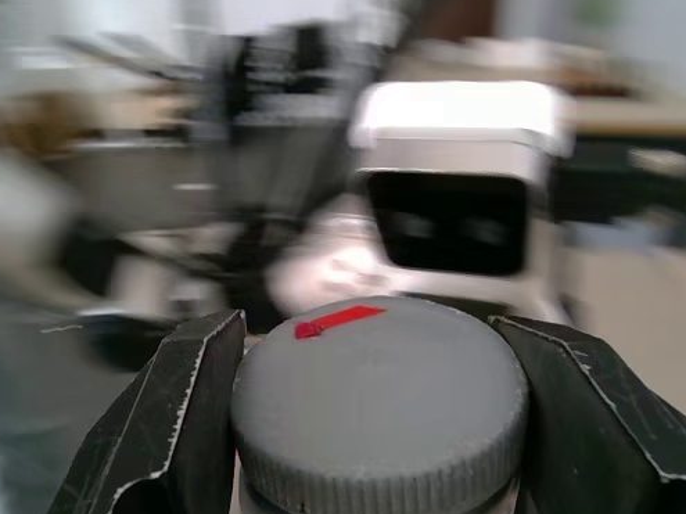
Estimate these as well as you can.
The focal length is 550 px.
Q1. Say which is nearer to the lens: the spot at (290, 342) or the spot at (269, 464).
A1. spot at (269, 464)

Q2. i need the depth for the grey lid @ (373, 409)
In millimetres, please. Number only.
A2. 77

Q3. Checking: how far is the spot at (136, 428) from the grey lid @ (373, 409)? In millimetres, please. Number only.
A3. 32

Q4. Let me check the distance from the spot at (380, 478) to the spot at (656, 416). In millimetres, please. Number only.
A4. 34

